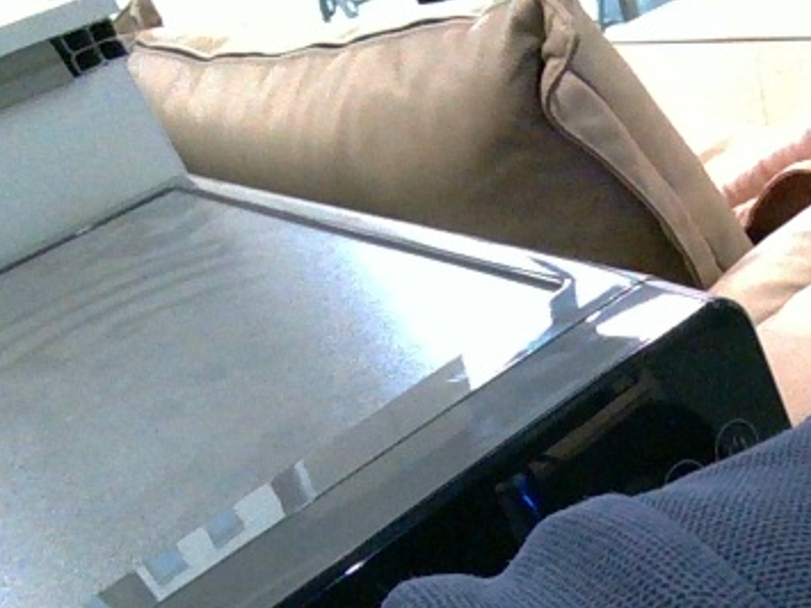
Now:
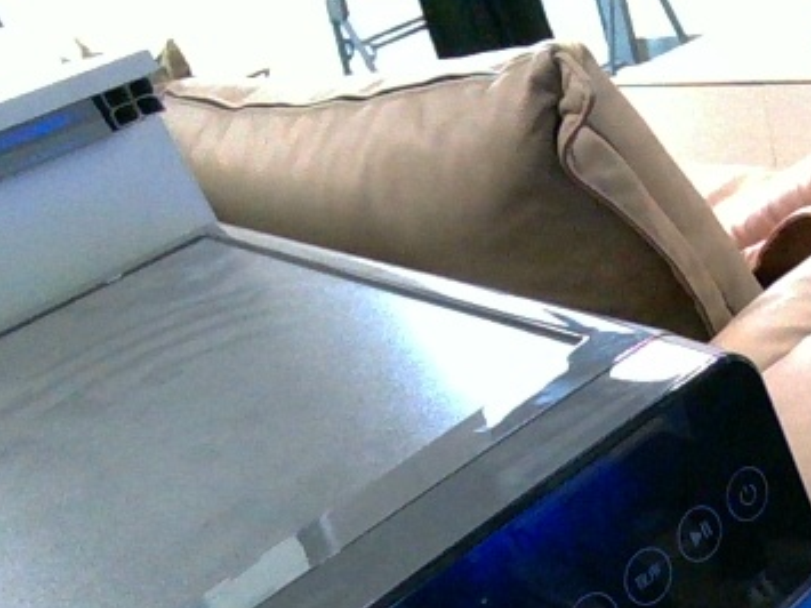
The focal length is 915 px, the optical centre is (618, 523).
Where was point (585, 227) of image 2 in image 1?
[571, 179]
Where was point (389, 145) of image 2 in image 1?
[366, 92]
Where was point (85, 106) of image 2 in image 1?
[43, 49]
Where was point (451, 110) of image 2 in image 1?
[430, 56]
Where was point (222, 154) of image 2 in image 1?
[195, 105]
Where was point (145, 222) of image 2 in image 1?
[110, 174]
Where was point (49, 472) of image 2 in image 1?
[4, 430]
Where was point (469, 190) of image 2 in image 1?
[449, 140]
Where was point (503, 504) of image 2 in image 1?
[478, 456]
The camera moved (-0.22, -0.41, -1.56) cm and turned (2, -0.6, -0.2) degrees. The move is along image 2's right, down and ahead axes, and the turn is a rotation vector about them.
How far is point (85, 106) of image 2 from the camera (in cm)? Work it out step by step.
In image 1: (43, 49)
Lens distortion: too large to triangulate
Estimated depth ~ 58.4 cm
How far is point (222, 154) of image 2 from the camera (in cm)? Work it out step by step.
In image 1: (195, 105)
Lens distortion: small
With the camera's turn undone = (195, 105) rotated by (-2, 0.6, 0.2) degrees = (214, 143)
Disparity in y = 143 - 154 = -11 px
Pixels from centre = 143 - 523 = -380 px
Depth = (focal length * move down - pixels from centre * move ahead) / disparity = (915 * (-0.41) - (-380) * (-1.56)) / (-11) = (-375.15 - 592.8) / (-11) = -967.95 / (-11) = 88.0 cm
